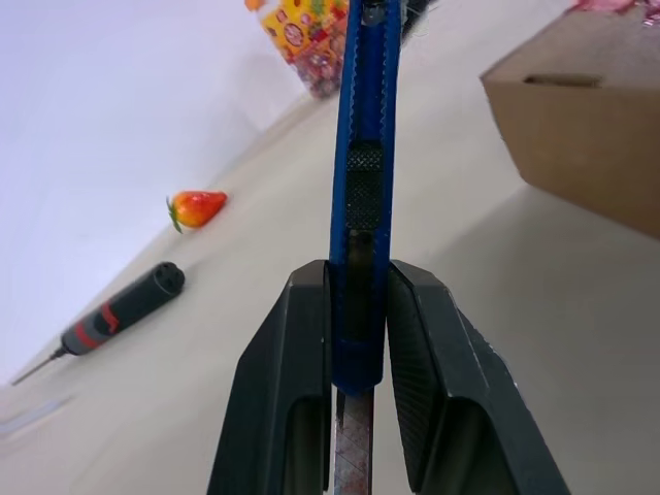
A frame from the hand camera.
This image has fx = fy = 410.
(1) distance camera the cutter near <362, 154>
I need it in millimeters. Just the number.
Solution: 91
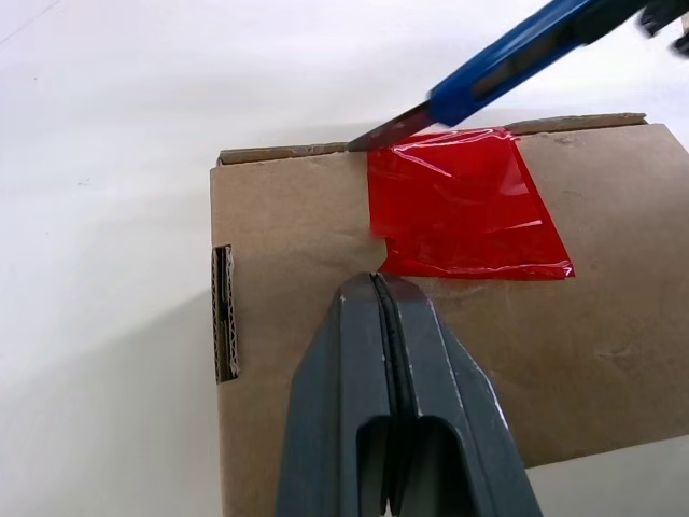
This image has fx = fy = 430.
(2) distance camera the wrinkled red tape near <465, 206>
I need it in millimeters. Just the number.
Solution: 121
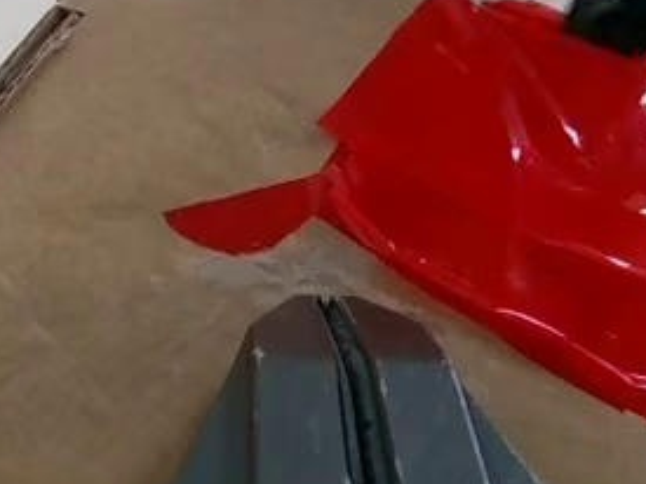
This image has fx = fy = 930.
(3) distance camera the wrinkled red tape near <539, 184>
I need it in millimeters. Just the number.
Solution: 125
